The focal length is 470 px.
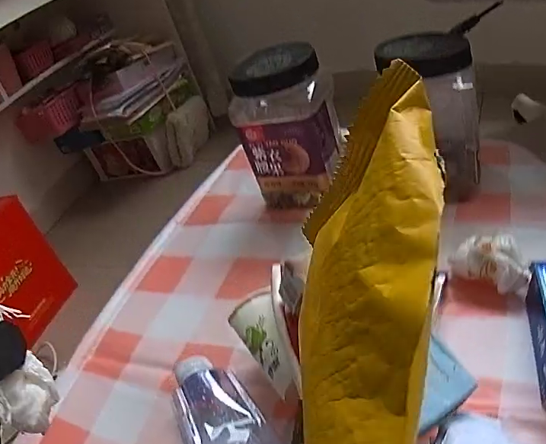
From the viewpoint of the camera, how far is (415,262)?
0.068 m

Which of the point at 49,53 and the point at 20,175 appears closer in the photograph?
the point at 49,53

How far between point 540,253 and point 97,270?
3.354 feet

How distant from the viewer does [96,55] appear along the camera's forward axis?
4.125 feet

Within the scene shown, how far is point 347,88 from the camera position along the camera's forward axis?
139.9 cm

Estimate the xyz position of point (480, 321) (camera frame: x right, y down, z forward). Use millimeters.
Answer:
(163, 75, 337)

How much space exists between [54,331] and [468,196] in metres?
0.922

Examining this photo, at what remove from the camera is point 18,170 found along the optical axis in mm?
1351

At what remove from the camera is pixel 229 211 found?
0.584 metres

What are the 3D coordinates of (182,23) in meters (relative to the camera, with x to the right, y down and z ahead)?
(-0.290, -0.619, 1.350)

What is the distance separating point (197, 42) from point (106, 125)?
37.4 cm

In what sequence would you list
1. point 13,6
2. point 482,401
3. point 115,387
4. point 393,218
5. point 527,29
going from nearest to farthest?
point 393,218, point 482,401, point 115,387, point 13,6, point 527,29

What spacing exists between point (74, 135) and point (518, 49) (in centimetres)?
132.7

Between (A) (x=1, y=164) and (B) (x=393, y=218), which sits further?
(A) (x=1, y=164)

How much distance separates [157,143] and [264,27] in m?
0.475

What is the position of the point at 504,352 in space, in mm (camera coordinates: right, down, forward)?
(170, 93, 307)

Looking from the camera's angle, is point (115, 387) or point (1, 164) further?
point (1, 164)

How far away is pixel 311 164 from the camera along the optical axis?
49.3cm

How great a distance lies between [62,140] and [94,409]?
1239mm

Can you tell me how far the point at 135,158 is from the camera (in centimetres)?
143.4

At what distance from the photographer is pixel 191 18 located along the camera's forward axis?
1.323m

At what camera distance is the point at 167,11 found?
4.360ft

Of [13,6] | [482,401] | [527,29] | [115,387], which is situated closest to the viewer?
[482,401]
